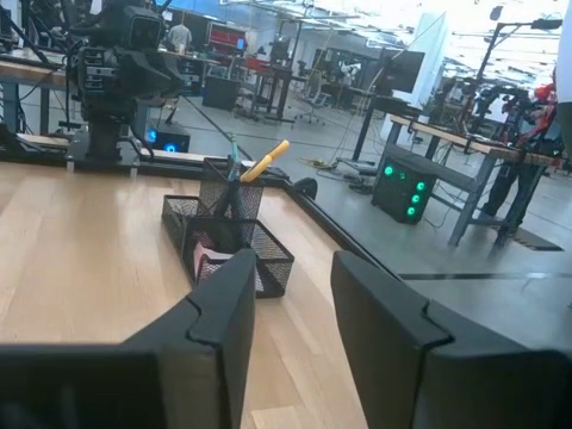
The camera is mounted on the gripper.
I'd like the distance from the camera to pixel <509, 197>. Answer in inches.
146.9 in.
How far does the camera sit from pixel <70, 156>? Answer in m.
0.632 m.
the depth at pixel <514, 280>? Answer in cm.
296.1 cm.
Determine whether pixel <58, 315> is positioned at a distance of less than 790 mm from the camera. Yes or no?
Yes.
